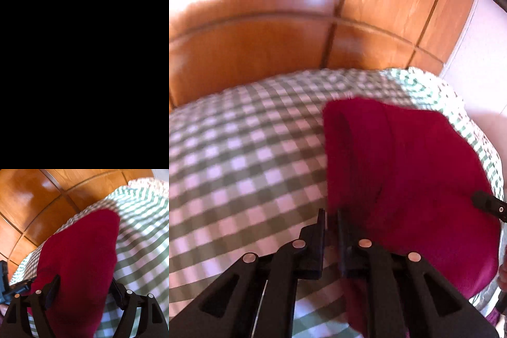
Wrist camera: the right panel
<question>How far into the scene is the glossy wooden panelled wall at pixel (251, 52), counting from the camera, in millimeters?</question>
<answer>217 mm.</answer>
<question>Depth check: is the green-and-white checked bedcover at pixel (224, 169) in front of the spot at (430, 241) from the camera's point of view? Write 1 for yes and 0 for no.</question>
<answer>0</answer>
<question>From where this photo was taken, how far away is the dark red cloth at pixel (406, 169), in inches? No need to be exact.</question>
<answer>5 in, roughly.</answer>
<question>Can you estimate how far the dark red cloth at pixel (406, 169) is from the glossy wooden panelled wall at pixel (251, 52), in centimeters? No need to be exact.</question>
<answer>That's roughly 34 cm.</answer>
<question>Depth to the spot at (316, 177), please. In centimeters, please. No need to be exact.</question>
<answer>It's 15 cm away.</answer>
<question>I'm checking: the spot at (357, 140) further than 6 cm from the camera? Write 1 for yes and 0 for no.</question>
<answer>1</answer>
